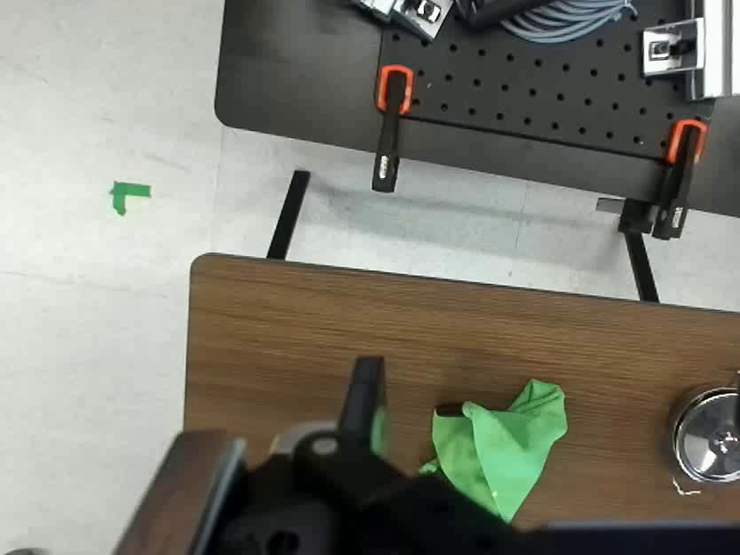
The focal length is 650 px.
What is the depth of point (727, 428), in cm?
66.4
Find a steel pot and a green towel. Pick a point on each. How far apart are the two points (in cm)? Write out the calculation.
Steel pot: pixel (713, 439), depth ≈ 66.7 cm
Green towel: pixel (514, 444), depth ≈ 64.5 cm
Difference in the image plane ≈ 20.5 cm
Depth difference = 66.7 - 64.5 = 2.2 cm
Straight-line distance = √(difference in the image plane² + depth difference²) = √(20.5² + 2.2²) = 20.6 cm
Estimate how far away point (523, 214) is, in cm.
138.2
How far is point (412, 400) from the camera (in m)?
0.66
